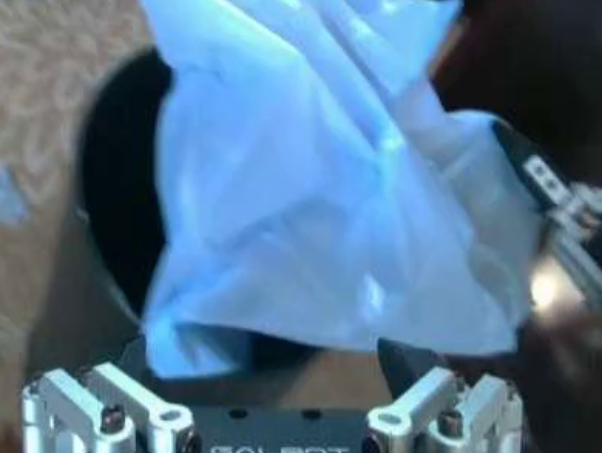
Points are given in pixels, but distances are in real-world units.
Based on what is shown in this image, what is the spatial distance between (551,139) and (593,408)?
246mm

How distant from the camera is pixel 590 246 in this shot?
379 millimetres

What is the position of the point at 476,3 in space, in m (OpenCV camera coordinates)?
(0.445, -0.431, 1.327)

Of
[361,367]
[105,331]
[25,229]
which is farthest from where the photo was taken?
[361,367]

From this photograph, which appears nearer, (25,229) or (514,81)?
(25,229)

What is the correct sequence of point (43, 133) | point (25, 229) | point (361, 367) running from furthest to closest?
point (361, 367)
point (43, 133)
point (25, 229)

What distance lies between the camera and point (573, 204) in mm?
375

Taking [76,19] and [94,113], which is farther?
[76,19]

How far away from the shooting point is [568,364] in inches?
25.77

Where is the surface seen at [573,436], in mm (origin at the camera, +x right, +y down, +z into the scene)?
(327, 190, 666)

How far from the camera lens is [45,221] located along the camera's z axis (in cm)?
54.4

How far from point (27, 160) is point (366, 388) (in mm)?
478

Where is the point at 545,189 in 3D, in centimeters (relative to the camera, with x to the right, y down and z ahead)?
(17.0, -2.1, 37.5)

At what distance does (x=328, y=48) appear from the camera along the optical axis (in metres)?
0.26

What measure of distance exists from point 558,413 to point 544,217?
1.193 feet

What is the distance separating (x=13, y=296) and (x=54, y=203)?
10.1 cm

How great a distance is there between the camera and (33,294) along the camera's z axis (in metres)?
0.50

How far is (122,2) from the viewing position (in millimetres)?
760

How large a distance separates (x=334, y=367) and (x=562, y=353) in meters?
0.27

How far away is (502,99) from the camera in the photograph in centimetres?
70.6

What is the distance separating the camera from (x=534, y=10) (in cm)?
66.7

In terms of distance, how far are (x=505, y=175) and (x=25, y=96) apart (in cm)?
55.1
